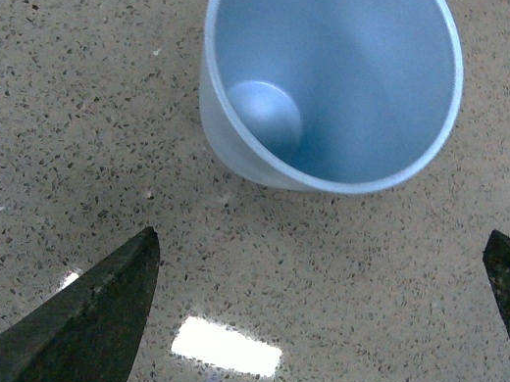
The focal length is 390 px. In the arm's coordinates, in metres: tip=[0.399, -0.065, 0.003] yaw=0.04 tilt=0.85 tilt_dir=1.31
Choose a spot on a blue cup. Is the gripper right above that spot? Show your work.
Blue cup: at (332, 69)
Where the gripper would land: (231, 269)
Gap right in the image ≈ 0.028 m
Gap up in the image ≈ 0.086 m
Image right, in the arm's axes = (cos(yaw), sin(yaw)) = (cos(0.04), sin(0.04)) = (0.999, 0.040)
Image up, in the arm's axes = (-sin(yaw), cos(yaw)) = (-0.040, 0.999)
Move = gap right · image right + gap up · image up = 0.028 · (0.999, 0.040) + 0.086 · (-0.040, 0.999) = (0.025, 0.087) m
New position = tip + move = (0.399, -0.065) + (0.025, 0.087) = (0.424, 0.022) m
Distance to move = √(0.025² + 0.087²) = 0.091 m
Lined up (within 0.02 m)? 0.091 ≥ 0.02, so no
